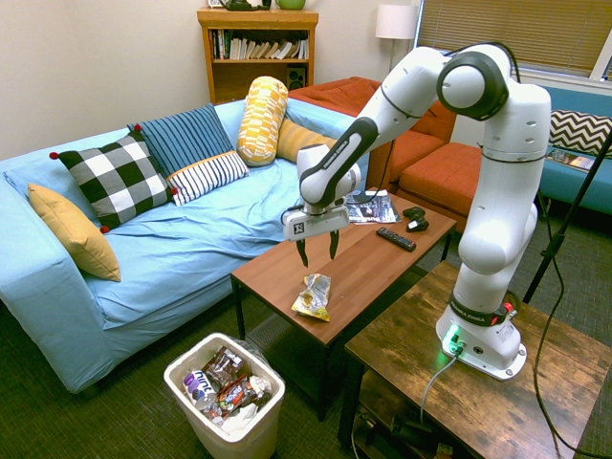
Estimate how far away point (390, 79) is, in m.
0.752
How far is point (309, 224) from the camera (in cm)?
106.8
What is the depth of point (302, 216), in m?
1.051
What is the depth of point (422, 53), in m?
0.713
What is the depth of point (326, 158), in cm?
85.3
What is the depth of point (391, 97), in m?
0.755
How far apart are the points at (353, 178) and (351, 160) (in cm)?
13.2
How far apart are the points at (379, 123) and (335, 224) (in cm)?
38.2
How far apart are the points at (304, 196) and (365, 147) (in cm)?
19.1
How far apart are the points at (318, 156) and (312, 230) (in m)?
0.217
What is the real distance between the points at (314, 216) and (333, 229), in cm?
8.3
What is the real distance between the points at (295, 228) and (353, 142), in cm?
33.1
